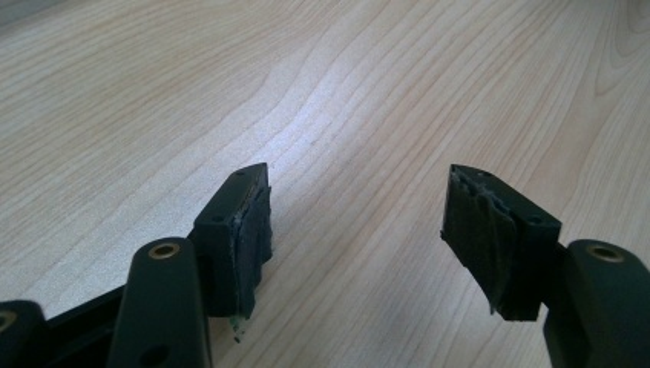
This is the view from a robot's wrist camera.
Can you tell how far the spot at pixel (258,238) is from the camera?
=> Close to 3.4 inches.
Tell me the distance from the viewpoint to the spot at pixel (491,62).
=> It's 7.0 inches away.
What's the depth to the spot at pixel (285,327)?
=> 4.4 inches or so.
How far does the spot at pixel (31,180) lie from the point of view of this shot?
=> Looks like 4.2 inches.
